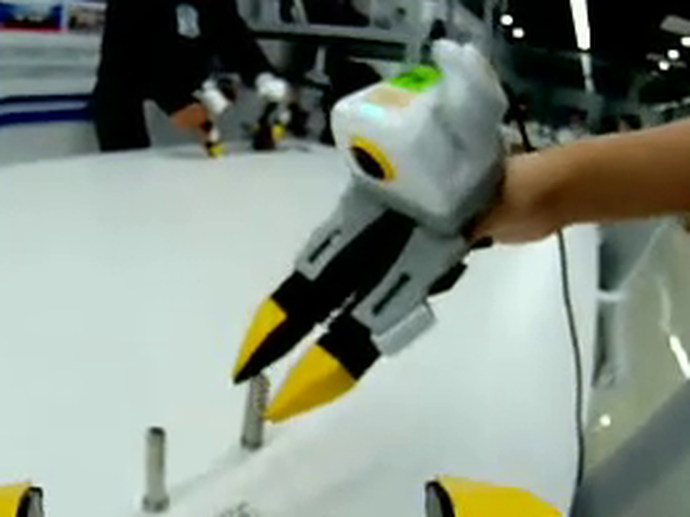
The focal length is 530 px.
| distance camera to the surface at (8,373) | 36 centimetres |
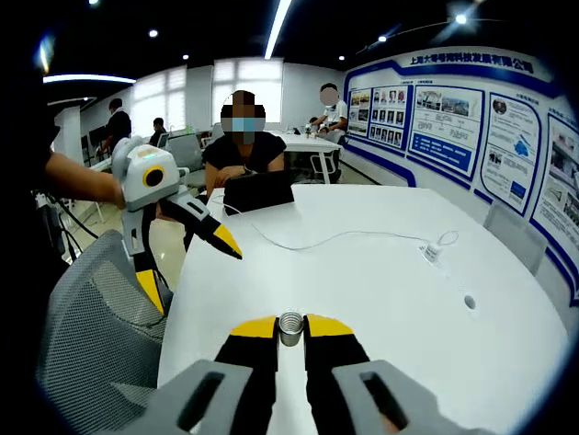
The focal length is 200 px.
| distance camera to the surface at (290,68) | 354 centimetres |
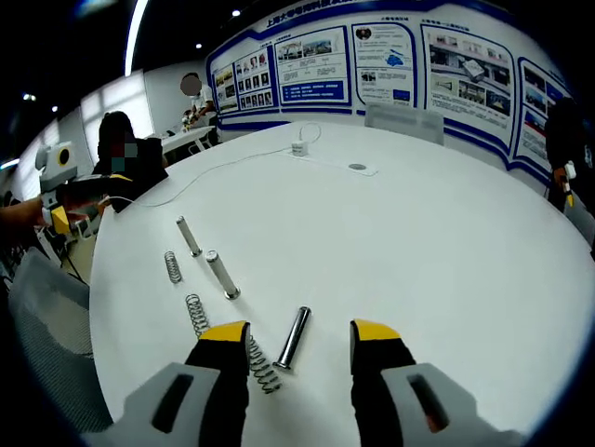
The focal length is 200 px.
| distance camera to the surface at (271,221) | 28 centimetres |
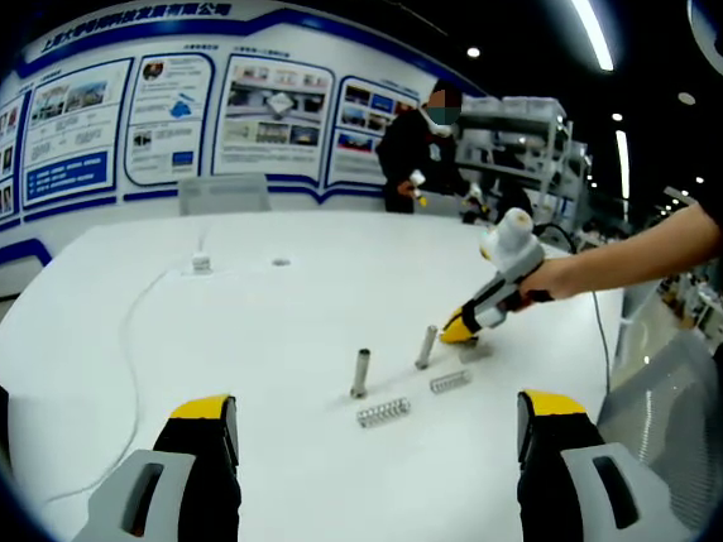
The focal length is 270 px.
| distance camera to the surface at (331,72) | 190 centimetres |
